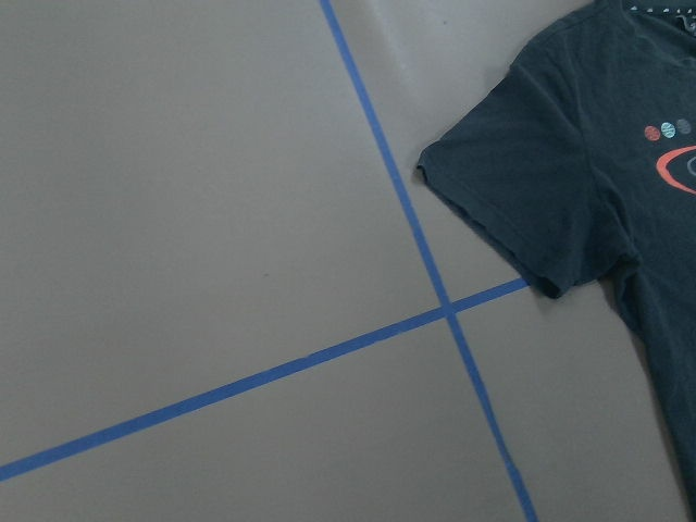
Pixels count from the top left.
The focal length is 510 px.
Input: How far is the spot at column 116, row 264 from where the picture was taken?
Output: Approx. 16.1 inches.
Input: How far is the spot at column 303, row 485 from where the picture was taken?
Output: Approx. 15.4 inches.
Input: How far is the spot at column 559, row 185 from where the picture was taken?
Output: Approx. 19.9 inches.
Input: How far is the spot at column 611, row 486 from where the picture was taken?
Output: Approx. 17.2 inches.
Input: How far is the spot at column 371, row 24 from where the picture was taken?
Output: Approx. 20.5 inches.
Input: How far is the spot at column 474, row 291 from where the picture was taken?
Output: Approx. 18.2 inches.
